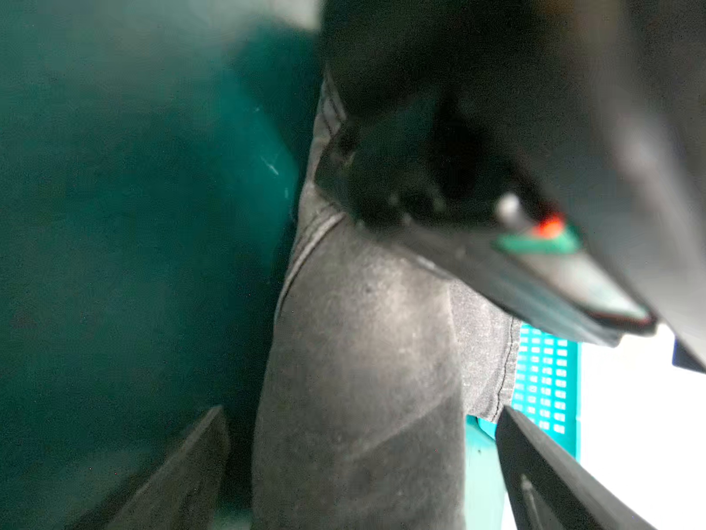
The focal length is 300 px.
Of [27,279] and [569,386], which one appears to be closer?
[27,279]

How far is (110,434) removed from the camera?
76 millimetres

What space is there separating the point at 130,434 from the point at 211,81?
0.10 metres

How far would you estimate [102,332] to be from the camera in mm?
74

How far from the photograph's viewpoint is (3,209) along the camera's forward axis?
0.06 m

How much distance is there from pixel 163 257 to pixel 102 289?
16 mm

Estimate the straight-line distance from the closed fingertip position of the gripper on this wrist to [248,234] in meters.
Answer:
0.07

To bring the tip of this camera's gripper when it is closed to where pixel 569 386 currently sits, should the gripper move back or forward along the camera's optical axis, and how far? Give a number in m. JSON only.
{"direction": "forward", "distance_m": 0.217}

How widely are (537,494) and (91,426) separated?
0.368ft

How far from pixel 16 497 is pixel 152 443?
26 mm

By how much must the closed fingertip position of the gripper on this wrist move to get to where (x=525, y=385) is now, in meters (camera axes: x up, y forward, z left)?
(-0.076, 0.239, -0.193)

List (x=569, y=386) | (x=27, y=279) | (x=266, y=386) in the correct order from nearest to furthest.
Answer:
(x=27, y=279) < (x=266, y=386) < (x=569, y=386)

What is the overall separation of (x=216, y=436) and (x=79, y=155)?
0.259 ft

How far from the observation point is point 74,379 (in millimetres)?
70

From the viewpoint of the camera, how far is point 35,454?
2.55 inches

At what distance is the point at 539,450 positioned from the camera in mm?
75

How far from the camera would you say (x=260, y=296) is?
0.366 ft

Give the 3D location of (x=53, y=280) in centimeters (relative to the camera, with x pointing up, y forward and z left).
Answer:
(-0.3, 6.6, 6.8)

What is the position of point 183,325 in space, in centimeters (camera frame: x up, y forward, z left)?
(-1.7, 8.9, 5.1)

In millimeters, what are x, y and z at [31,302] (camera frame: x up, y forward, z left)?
(-8, 64, 70)

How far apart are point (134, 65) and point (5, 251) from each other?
0.170 feet

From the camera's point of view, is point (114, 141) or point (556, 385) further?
point (556, 385)

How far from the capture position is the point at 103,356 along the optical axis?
2.91 inches

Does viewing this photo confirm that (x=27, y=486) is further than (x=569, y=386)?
No

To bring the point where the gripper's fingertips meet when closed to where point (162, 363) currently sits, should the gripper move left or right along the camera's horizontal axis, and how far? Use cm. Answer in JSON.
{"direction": "left", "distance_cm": 5.4}

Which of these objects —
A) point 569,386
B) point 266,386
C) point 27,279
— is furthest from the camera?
point 569,386

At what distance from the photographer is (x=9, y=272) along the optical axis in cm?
6.1
